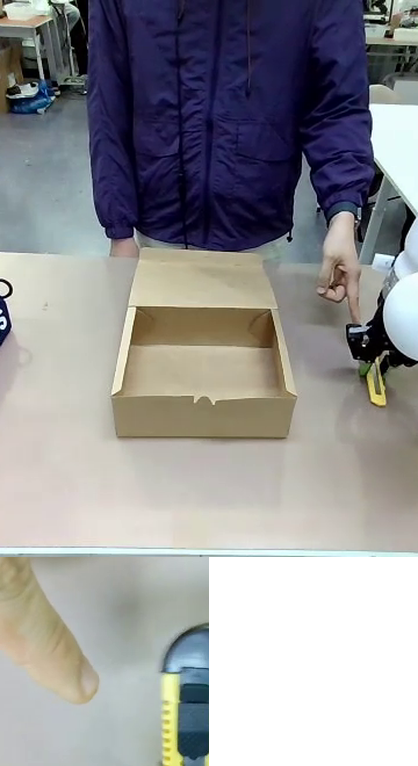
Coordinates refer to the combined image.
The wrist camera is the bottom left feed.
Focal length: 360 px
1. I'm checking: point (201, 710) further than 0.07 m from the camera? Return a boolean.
true
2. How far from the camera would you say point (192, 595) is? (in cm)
Approximately 14 cm.
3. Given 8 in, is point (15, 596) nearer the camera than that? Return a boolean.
true
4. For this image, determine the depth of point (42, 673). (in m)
It's 0.11 m away.
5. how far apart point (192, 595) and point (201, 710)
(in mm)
I'd say 47 mm.
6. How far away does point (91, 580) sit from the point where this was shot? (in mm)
Close to 152 mm.
